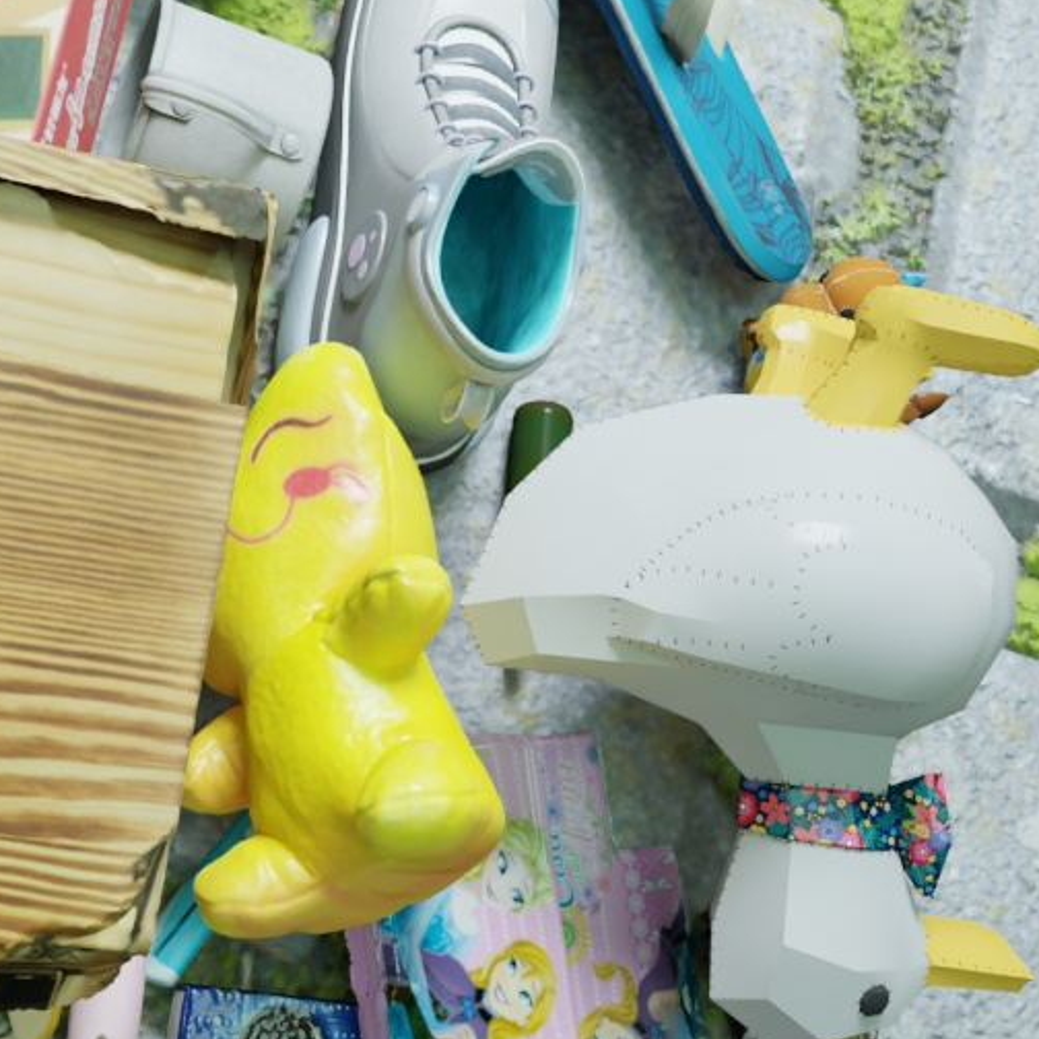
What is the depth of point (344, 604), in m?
0.601
